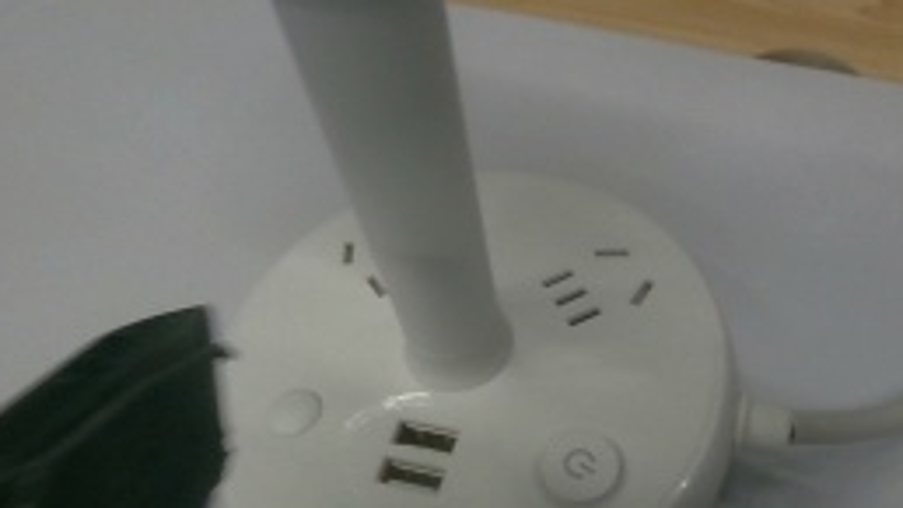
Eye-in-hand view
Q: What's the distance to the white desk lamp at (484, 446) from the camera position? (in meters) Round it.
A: It's 0.15 m away.
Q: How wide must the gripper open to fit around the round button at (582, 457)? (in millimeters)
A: That'd be about 15 mm.
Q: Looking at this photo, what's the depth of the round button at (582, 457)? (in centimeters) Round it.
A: Looks like 15 cm.
